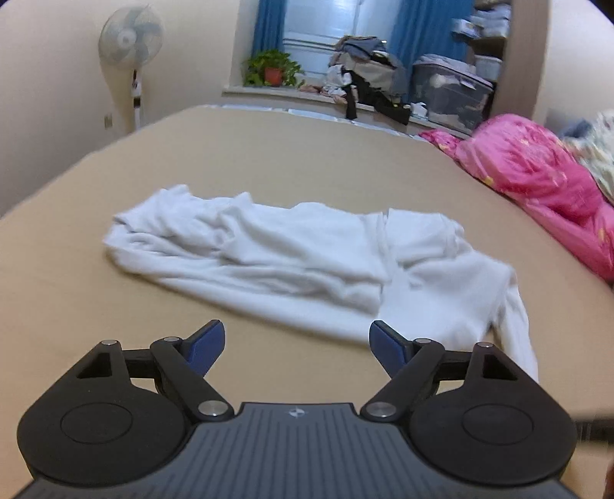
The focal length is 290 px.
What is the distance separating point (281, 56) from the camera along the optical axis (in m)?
1.805

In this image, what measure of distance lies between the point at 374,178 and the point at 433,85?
161.7 centimetres

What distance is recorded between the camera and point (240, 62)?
1.701 meters

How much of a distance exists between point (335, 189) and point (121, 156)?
580mm

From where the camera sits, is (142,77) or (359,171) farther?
(142,77)

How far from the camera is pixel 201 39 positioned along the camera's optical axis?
1.411 meters

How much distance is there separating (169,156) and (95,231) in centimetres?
36.1

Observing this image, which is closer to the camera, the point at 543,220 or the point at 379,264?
the point at 379,264

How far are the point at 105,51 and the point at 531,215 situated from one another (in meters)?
2.313

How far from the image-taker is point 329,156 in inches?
32.12

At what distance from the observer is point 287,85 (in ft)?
6.376

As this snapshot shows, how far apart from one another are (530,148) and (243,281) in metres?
1.206

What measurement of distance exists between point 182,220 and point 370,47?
6.925 ft

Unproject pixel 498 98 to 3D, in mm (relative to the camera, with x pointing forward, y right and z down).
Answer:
(1549, 1482, -1239)

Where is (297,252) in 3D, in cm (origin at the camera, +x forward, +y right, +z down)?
(32.9, -0.3, -1.2)

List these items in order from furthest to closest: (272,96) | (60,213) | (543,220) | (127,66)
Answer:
(272,96)
(127,66)
(543,220)
(60,213)

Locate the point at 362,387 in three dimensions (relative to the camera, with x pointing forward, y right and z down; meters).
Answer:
(0.258, 0.059, 0.119)

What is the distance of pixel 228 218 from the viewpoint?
347 millimetres

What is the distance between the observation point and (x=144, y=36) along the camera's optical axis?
1120mm

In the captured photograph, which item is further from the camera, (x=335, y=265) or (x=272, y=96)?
(x=272, y=96)

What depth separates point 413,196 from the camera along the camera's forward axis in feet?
2.240

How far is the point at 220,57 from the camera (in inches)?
59.67

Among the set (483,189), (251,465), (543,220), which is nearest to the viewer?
(251,465)
